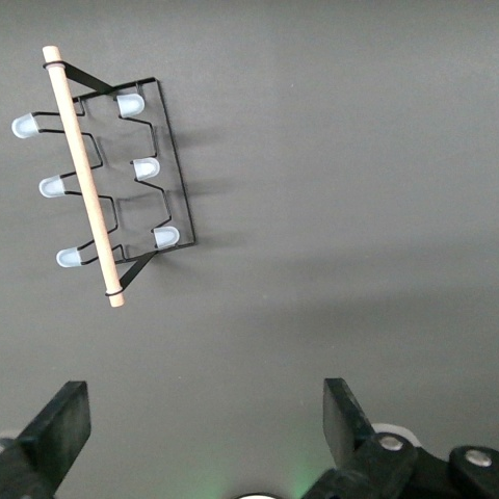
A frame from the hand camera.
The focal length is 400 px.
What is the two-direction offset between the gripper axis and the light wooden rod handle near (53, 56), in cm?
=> 14.9 cm left / 21.9 cm up
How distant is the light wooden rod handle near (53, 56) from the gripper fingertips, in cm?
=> 33.8 cm
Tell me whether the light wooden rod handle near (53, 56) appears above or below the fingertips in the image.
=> above
